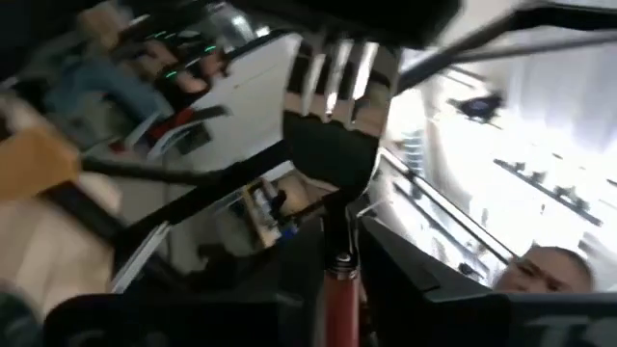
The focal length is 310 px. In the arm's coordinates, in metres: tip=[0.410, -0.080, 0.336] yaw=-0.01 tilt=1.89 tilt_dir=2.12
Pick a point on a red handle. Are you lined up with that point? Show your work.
Red handle: at (336, 299)
Spot straight below the gripper: below the image
Error right in the image ~ 0.017 m
Error up in the image ~ -0.007 m (as if seen from straight overhead; perspective puts the point's pixel above the landing spot)
Image right, in the arm's axes = (cos(yaw), sin(yaw)) = (cos(-0.01), sin(-0.01)) = (1.000, -0.010)
Image up, in the arm's axes = (-sin(yaw), cos(yaw)) = (0.010, 1.000)
Move = error right * image right + error up * image up = 0.017 * (1.000, -0.010) + (-0.007) * (0.010, 1.000) = (0.017, -0.007) m
Target = tip + move = (0.410, -0.080) + (0.017, -0.007) = (0.427, -0.087) m
Distance to move = sqrt(0.017**2 + (-0.007)**2) = 0.018 m
Lined up (within 0.02 m)? 0.018 < 0.02, so yes
